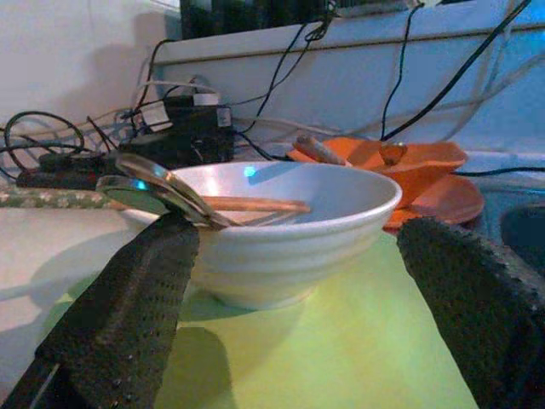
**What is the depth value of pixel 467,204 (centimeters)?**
Looks like 36.1 centimeters.

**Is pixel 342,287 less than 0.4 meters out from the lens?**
yes

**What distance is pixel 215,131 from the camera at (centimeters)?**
Maybe 62.6 centimeters.

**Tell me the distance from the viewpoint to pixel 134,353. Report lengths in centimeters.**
Roughly 6.3 centimeters from the viewpoint.

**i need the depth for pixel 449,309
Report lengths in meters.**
Around 0.080 meters.

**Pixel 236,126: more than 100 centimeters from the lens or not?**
no

